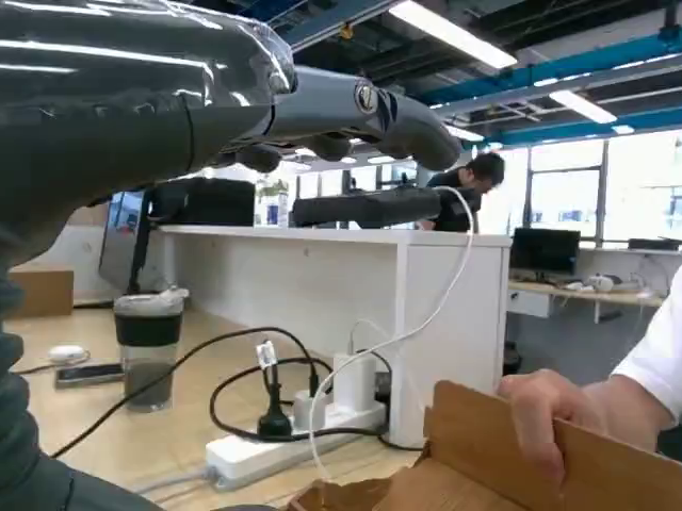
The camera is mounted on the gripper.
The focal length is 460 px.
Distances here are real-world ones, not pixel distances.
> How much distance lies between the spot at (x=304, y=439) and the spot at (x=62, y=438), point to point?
252 millimetres.
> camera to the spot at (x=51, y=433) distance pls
466 millimetres.
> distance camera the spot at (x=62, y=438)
456 millimetres.
